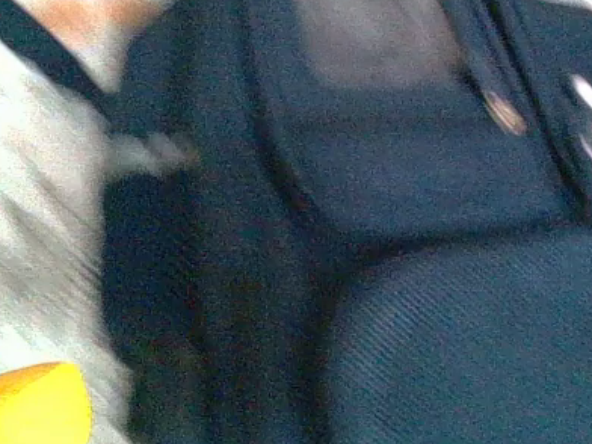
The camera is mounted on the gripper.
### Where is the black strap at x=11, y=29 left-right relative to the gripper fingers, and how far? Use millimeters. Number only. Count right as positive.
-217

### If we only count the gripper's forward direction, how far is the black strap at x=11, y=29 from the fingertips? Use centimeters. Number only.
28.1

